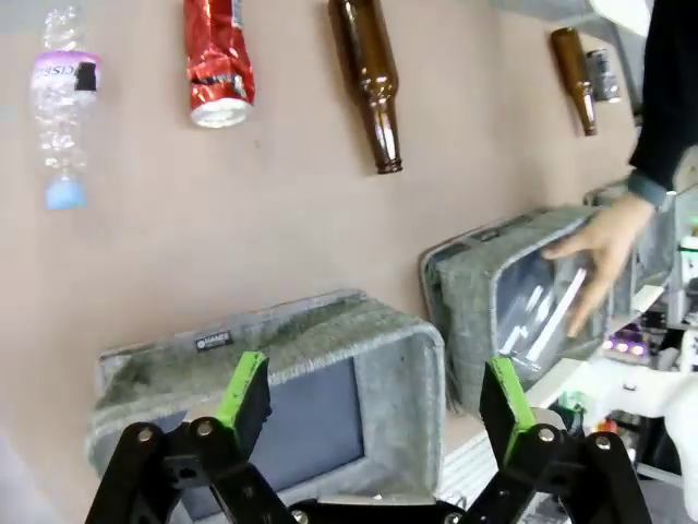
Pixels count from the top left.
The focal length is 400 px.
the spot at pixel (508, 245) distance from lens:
15.6 inches
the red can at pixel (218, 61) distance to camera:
10.8 inches
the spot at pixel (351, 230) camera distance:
15.7 inches
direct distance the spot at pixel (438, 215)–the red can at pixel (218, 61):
11.4 inches
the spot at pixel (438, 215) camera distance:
17.7 inches
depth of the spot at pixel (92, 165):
11.0 inches
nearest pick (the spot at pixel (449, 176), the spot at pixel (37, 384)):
the spot at pixel (37, 384)
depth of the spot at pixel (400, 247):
16.9 inches
